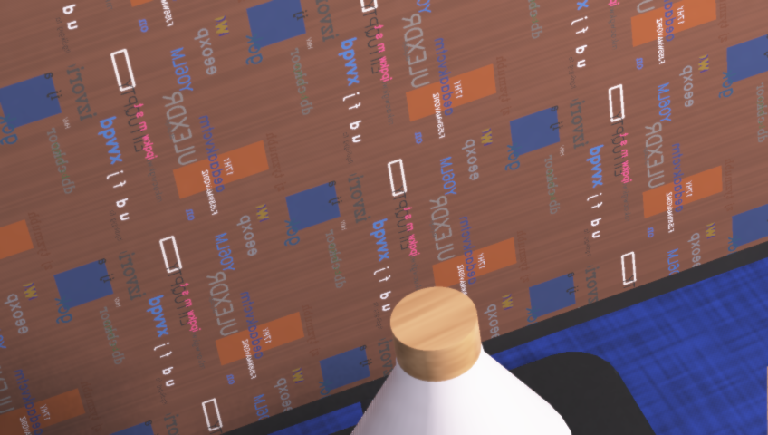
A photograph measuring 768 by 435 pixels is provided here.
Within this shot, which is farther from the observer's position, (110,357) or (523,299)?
(523,299)

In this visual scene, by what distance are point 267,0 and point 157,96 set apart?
0.06 meters

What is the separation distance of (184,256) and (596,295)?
201 mm

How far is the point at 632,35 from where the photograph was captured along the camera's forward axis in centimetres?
97.8

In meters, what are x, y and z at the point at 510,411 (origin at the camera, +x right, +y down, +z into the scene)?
(0.044, 0.068, 0.850)

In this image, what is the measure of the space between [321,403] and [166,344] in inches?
3.50

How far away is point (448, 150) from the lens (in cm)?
98.3

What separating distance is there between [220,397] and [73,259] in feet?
0.36

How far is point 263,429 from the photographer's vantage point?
105.1cm

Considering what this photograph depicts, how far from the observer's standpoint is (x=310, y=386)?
1.04m

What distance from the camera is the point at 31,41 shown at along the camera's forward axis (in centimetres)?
87.7

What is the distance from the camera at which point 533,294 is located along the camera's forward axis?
105.5 cm

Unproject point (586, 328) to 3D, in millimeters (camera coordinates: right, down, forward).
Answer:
(104, 57, 1244)

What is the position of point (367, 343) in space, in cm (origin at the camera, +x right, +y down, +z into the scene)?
(-0.7, 5.4, 103.8)

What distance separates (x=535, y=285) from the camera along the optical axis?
1.05 metres

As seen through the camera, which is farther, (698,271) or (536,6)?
(698,271)

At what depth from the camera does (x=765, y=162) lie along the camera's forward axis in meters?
1.05

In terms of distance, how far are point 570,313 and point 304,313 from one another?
129 mm

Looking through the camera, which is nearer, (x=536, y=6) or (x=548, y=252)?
(x=536, y=6)

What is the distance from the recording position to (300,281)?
3.285ft

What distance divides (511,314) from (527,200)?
0.213ft
